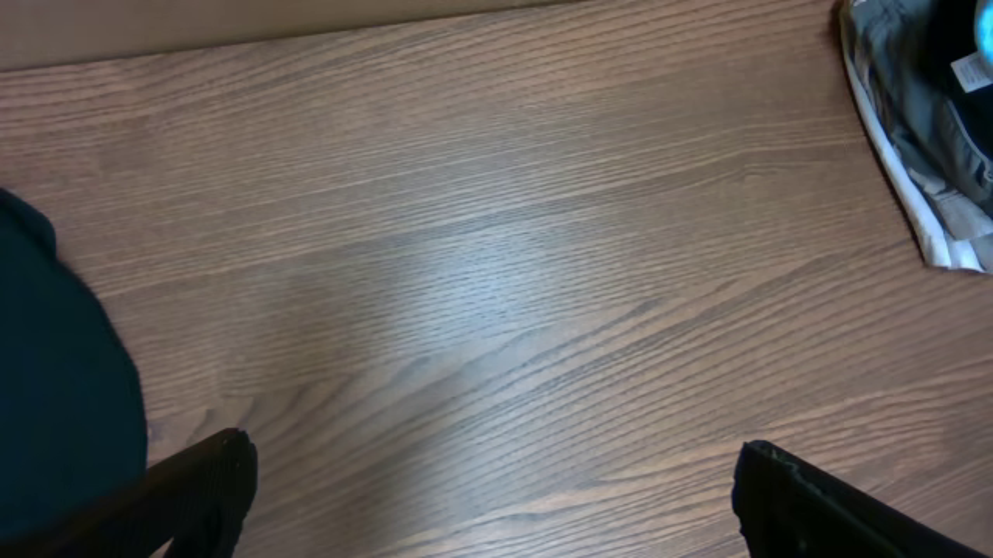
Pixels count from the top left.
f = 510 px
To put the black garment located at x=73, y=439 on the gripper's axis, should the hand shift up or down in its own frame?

down

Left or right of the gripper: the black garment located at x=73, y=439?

left

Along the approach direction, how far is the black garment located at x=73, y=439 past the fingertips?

approximately 16.6cm

